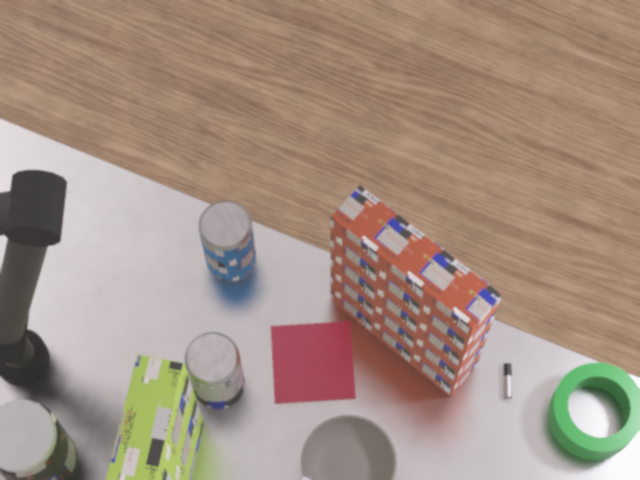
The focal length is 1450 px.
Operator: What's the range from the camera to the tile at (312, 362)? Tell me briefly.
Robot: Looks like 1.83 metres.
Operator: please estimate depth for the box at (409, 291)
Tell me briefly.
Robot: The depth is 1.60 metres.
Operator: how far away is pixel (424, 371) from the camera in this shot
Tell me briefly.
Robot: That's 1.81 metres.
Operator: How far back from the lens is the can at (215, 370)? Tell me briefly.
Robot: It's about 1.71 metres away.
Operator: Range to pixel (611, 451)? Tell me briefly.
Robot: Roughly 1.75 metres from the viewpoint.
Operator: Taking 2.8 metres as the threshold, is the battery at (507, 380) beyond it from the camera? True or false?
Robot: false
Operator: Please tell me the depth of pixel (566, 409) as seen from the camera. Tell me briefly.
Robot: About 1.76 metres from the camera.
